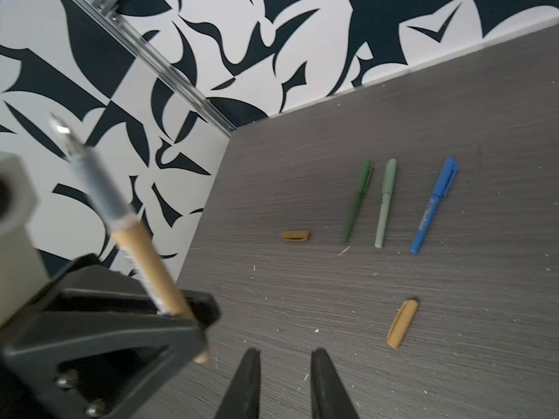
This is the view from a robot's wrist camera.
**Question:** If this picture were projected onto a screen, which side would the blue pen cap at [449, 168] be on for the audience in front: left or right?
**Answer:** Right.

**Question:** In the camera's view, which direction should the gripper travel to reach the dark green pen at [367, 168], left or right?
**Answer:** Right.

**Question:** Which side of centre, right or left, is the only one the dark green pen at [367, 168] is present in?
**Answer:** Right.

